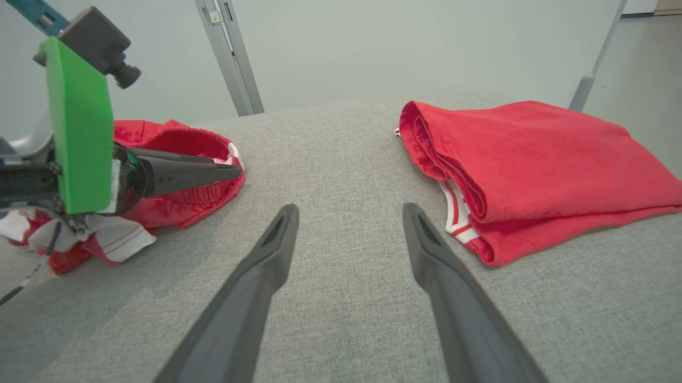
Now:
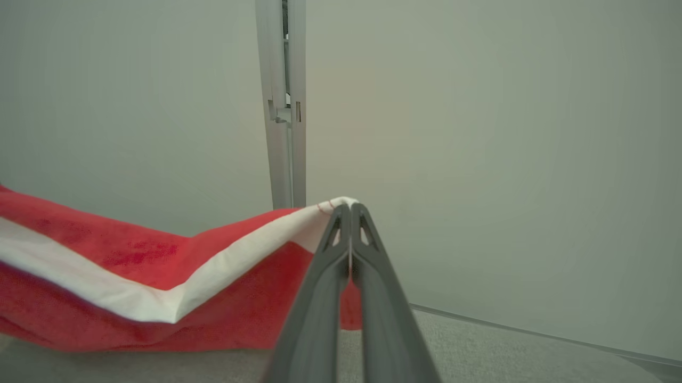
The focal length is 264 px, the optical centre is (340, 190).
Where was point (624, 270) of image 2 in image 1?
[493, 56]
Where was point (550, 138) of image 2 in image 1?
out of view
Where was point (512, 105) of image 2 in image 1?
out of view
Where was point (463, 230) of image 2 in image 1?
[383, 61]
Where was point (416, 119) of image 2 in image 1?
out of view
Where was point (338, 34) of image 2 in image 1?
out of view
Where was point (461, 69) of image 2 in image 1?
out of view
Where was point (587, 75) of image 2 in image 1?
out of view
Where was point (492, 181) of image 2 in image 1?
[390, 12]
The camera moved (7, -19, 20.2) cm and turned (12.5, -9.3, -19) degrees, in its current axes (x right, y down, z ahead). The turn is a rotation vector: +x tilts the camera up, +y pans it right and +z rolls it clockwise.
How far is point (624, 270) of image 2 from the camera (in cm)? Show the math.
Same point in image 1: (493, 56)
Lens distortion: too large to triangulate
Depth by eye: about 45.8 cm
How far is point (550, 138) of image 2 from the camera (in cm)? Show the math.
Same point in image 1: out of view, so can't triangulate
Depth by eye: about 39.8 cm
